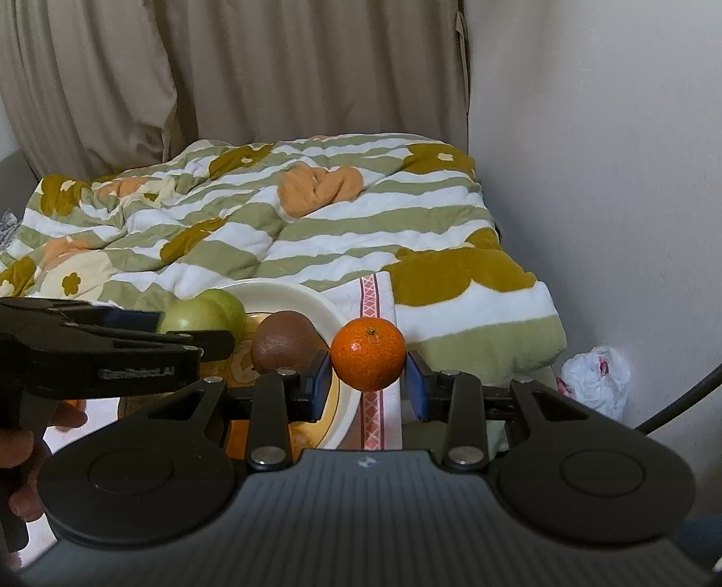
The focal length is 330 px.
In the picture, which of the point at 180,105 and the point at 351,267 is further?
the point at 180,105

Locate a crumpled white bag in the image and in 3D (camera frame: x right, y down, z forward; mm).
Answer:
(595, 382), at (411, 186, 479)

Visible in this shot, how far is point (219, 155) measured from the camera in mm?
1091

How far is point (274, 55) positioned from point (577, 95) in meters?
1.053

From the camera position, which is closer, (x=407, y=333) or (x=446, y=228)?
(x=407, y=333)

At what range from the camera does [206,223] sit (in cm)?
77.4

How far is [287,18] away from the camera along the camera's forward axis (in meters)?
0.932

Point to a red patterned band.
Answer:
[372, 289]

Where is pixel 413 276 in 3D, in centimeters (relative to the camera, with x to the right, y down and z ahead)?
(7.0, -0.2, 48.5)

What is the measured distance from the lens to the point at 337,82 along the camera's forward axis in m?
1.136

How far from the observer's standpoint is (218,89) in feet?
3.576

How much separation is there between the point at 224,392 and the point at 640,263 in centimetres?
59.9

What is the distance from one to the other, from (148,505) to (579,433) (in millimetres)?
83

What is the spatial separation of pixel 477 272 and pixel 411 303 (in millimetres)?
99

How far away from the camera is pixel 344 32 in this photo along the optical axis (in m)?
0.990

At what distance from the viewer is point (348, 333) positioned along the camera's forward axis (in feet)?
0.445

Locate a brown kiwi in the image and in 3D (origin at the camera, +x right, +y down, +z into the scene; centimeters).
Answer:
[284,339], at (-5.9, 4.4, 23.7)

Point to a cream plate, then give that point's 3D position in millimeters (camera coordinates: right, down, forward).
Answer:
[315,297], at (-41, 16, 277)

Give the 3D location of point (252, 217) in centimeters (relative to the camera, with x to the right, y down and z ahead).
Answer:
(-24.8, -13.2, 70.9)

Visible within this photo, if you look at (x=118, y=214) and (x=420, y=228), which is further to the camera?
(x=118, y=214)

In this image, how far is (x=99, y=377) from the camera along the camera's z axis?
0.295 ft
